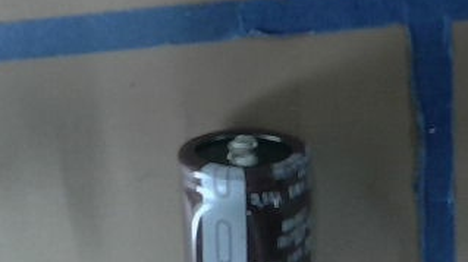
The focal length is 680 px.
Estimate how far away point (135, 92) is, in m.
0.17
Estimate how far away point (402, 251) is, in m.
0.17
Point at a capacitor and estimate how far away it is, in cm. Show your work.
Position in the image: (245, 177)
Endpoints: (186, 257), (309, 252)
Apparent span = √((309 - 186)² + (257 - 252)²) = 123 px
Physical span ≈ 2.8 cm
Distance from the camera = focal length · physical span / apparent span = 680 · 2.8 / 123 = 15.5 cm
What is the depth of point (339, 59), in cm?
16.0
